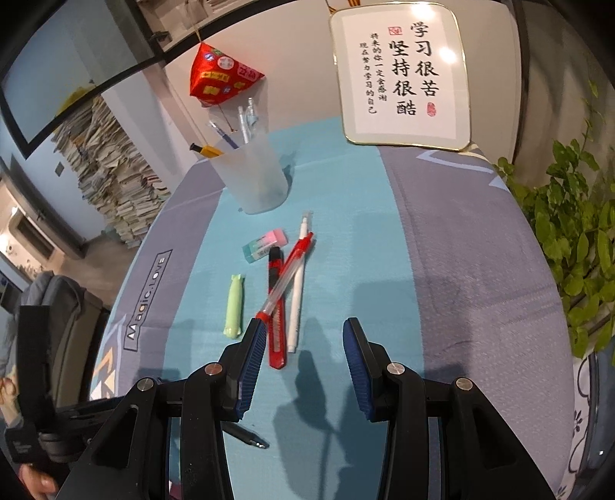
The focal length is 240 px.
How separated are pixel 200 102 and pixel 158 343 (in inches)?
24.84

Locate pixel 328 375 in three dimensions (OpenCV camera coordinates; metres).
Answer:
(0.017, 0.083, 0.160)

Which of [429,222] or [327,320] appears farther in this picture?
[429,222]

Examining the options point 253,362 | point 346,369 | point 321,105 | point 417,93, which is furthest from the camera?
point 321,105

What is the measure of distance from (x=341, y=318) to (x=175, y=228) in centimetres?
31.7

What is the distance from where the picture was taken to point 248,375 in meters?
0.078

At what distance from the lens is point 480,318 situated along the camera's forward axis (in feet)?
0.466

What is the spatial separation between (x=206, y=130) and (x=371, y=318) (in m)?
0.783

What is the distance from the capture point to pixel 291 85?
0.518 meters

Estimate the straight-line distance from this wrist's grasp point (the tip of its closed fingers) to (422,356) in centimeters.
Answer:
8.9

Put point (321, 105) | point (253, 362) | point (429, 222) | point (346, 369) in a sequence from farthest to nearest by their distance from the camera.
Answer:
point (321, 105), point (429, 222), point (346, 369), point (253, 362)

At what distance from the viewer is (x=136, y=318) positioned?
261 mm

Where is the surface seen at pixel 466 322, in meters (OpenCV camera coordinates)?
(0.122, 0.045, 0.145)

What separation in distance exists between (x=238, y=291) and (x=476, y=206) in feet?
0.859

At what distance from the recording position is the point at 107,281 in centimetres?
139.4

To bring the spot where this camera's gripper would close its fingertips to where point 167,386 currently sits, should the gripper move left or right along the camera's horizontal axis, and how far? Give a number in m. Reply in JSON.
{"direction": "left", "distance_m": 0.049}

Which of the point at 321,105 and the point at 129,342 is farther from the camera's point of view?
the point at 321,105

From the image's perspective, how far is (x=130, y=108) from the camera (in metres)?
0.495

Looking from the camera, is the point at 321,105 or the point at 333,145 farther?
the point at 321,105

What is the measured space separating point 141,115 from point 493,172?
0.919 m

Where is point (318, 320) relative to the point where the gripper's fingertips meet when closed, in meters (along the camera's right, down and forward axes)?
(0.009, 0.011, 0.060)

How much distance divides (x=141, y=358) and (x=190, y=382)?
0.235 m

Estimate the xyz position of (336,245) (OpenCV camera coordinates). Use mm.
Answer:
(30, -17, 228)

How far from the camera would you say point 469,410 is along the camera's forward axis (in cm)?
5.0

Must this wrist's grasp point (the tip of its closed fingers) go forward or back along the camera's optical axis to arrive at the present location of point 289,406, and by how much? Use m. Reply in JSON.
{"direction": "forward", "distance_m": 0.024}

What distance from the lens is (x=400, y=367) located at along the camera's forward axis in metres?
0.075

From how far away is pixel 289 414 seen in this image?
150 millimetres
